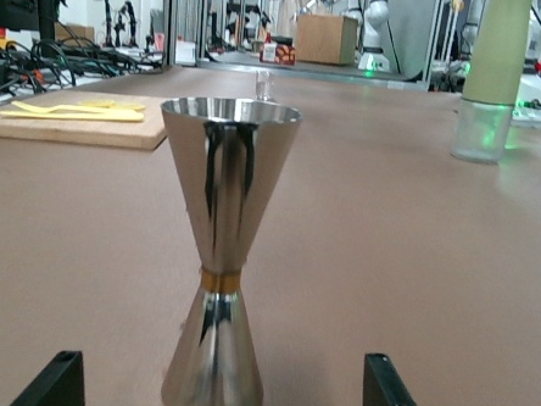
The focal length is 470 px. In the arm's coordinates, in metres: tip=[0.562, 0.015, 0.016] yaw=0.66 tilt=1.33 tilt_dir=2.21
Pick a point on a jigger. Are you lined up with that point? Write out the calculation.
Jigger: pixel (226, 250)
Going straight down, the gripper lands at: (225, 361)
Error right in the picture ~ -0.002 m
Error up in the picture ~ 0.013 m
Picture right, in the arm's axes = (cos(yaw), sin(yaw)) = (cos(0.66), sin(0.66)) = (0.790, 0.613)
Picture up, in the arm's axes = (-sin(yaw), cos(yaw)) = (-0.613, 0.790)
Move = error right * picture right + error up * picture up = -0.002 * (0.790, 0.613) + 0.013 * (-0.613, 0.790) = (-0.010, 0.009) m
Target = tip + move = (0.562, 0.015) + (-0.010, 0.009) = (0.552, 0.024) m
Distance to move = sqrt((-0.010)**2 + 0.009**2) = 0.013 m
Lined up (within 0.02 m)? 0.013 < 0.02, so yes
